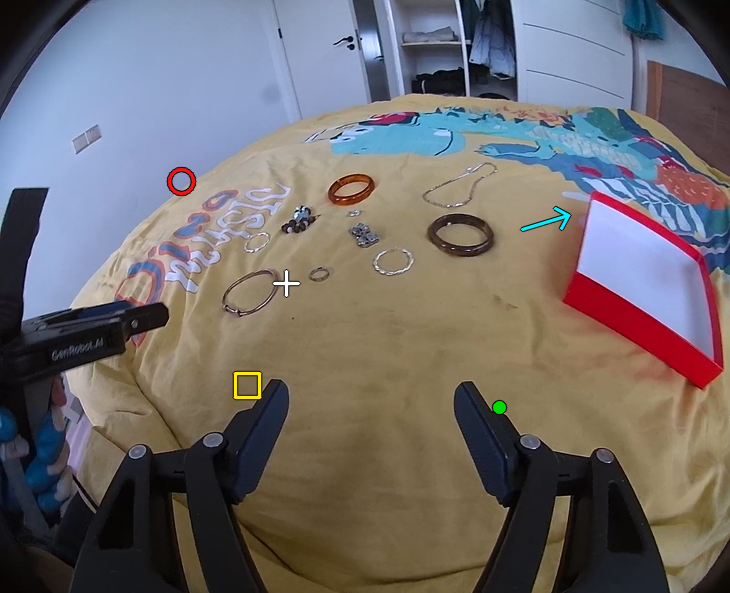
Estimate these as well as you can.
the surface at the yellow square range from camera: 205 mm
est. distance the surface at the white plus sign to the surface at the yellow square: 118 mm
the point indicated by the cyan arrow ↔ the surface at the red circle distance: 1844 mm
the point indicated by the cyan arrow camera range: 294 mm
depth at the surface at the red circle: 1285 mm
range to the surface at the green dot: 170 mm
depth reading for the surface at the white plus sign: 284 mm
